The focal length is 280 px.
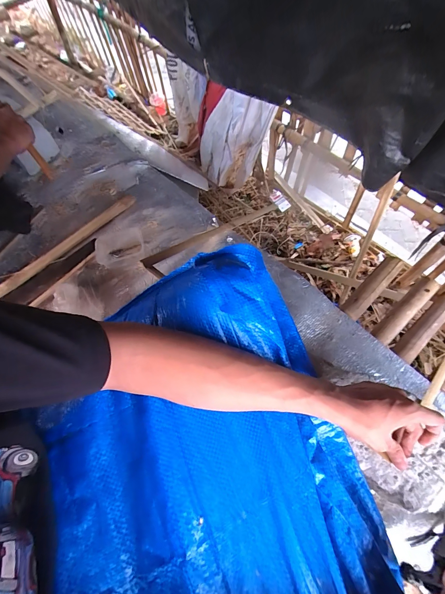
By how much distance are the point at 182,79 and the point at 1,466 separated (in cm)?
130.1

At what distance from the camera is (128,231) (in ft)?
2.119

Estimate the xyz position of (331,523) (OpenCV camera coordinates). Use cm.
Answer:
(12.6, 26.2, 32.1)

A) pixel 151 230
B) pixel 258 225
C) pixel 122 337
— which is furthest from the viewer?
pixel 258 225

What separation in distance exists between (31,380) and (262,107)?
1.066m

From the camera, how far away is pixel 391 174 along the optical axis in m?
0.717

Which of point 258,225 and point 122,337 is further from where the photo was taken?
point 258,225

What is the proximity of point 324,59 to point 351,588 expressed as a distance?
3.288ft

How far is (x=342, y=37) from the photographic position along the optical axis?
0.619 metres

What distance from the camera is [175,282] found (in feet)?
1.243

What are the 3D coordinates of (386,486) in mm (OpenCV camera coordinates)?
(226, 260, 381)

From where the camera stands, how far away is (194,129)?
4.183 feet

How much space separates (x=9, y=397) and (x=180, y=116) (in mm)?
1402

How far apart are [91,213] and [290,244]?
798 mm

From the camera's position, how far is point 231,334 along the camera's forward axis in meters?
0.350

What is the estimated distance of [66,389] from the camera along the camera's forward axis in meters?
0.231

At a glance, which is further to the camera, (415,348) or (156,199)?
(156,199)

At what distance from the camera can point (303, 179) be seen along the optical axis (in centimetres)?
126.0

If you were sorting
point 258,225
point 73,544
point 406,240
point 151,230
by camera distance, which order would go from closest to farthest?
point 73,544, point 151,230, point 258,225, point 406,240

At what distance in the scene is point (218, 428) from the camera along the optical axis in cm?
33.4

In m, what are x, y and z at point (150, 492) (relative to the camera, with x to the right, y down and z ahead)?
(-0.080, 0.219, 0.310)

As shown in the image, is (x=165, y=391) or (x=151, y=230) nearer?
(x=165, y=391)

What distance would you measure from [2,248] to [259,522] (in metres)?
0.776
